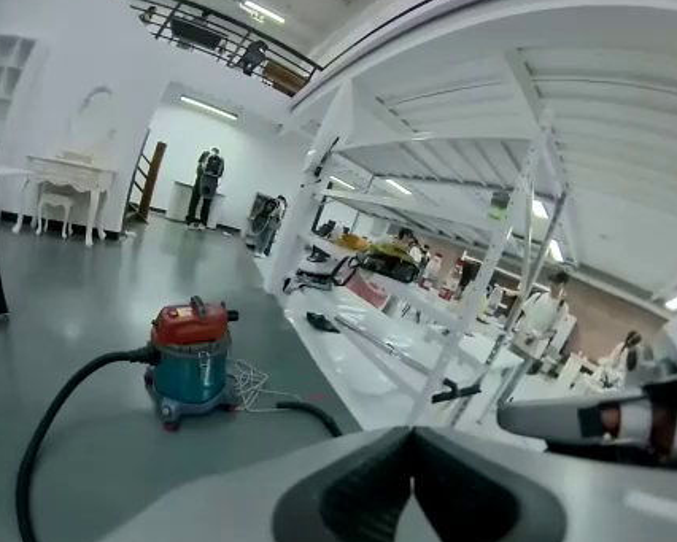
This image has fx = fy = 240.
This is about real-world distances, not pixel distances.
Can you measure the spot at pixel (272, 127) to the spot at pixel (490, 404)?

distance from the spot at pixel (272, 127) to the spot at pixel (490, 404) is roughly 6.60m

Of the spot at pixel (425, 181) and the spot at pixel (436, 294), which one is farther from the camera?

Of the spot at pixel (436, 294) and the spot at pixel (425, 181), the one with the larger depth is the spot at pixel (425, 181).

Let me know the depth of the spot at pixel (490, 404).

The spot at pixel (490, 404) appears at a camera distance of 1.99m.

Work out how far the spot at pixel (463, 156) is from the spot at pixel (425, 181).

Straight-line distance, the spot at pixel (463, 156) to the spot at pixel (425, 181): 0.75m.

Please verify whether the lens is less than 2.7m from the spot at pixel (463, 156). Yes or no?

yes

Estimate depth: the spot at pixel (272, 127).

The estimated depth of the spot at pixel (272, 127) from the camera is 5.33m.

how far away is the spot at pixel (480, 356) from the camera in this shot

The z-distance from the camera to the spot at pixel (480, 356) is 1.33m.

